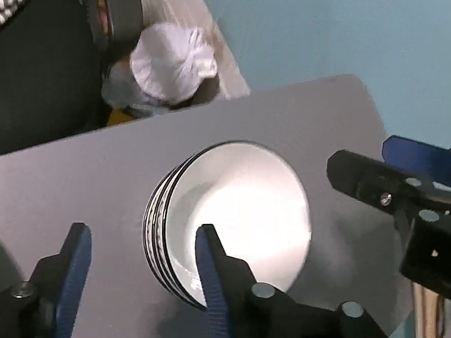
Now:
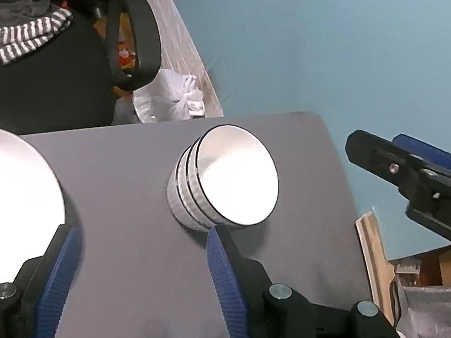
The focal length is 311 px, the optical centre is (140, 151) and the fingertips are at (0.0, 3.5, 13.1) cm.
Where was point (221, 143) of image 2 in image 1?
[222, 165]
